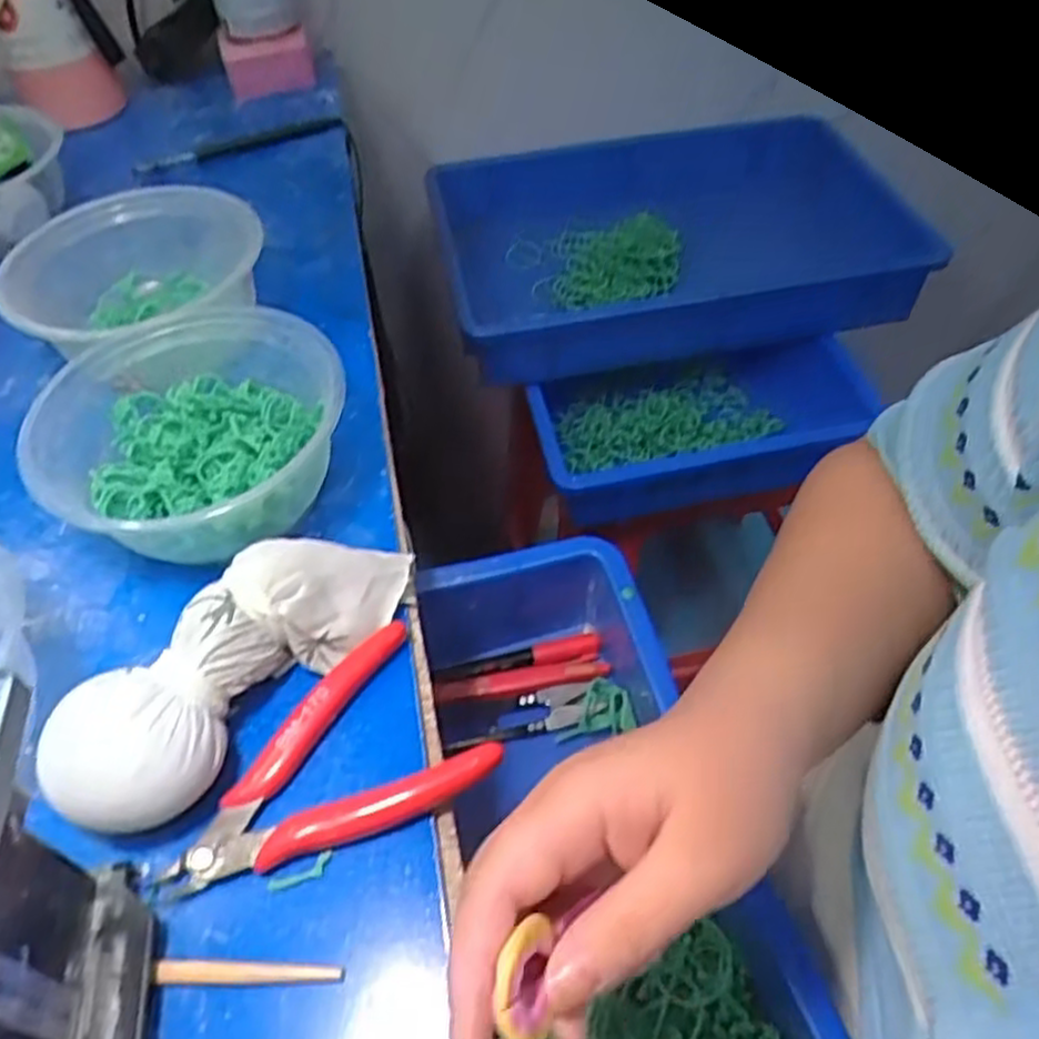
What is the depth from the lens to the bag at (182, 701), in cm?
32.5
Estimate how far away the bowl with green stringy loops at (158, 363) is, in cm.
39.0
